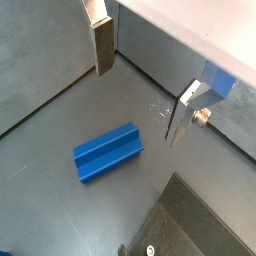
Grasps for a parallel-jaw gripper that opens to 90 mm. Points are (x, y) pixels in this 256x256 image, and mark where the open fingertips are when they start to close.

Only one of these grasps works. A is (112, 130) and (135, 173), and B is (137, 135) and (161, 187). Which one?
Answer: A

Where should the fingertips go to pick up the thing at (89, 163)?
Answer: [[105, 130], [119, 185]]

